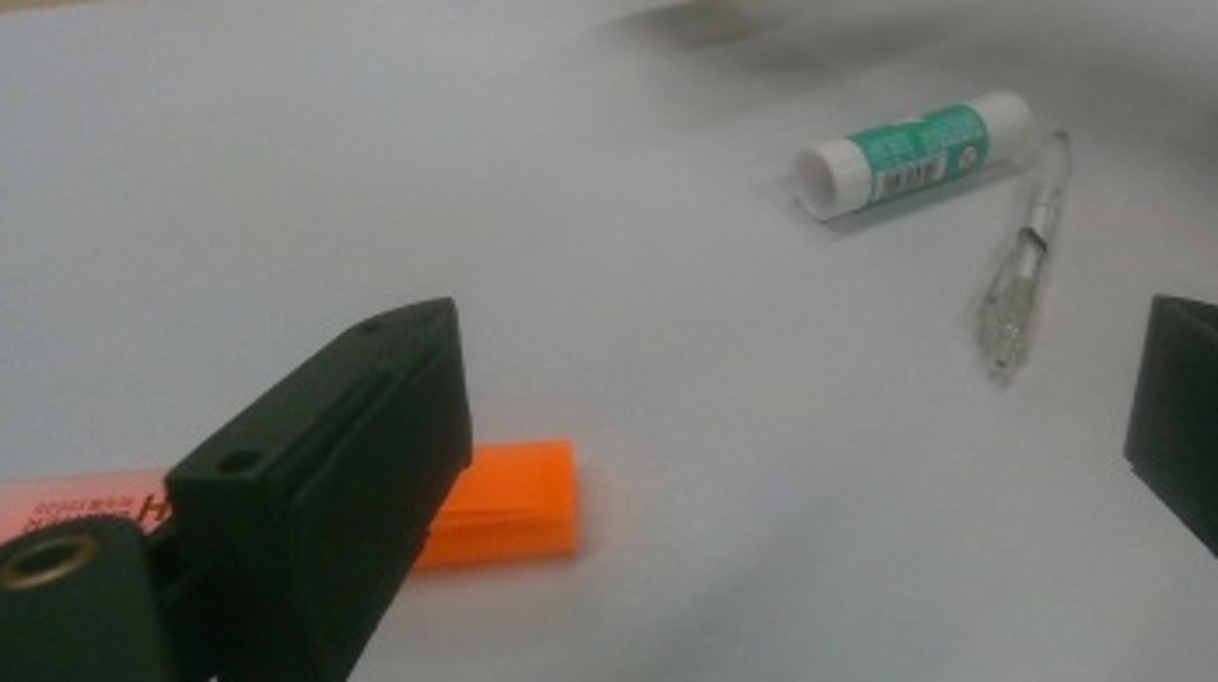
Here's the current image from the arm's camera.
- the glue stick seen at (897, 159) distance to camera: 25.8 centimeters
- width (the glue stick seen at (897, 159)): 2.3 centimeters
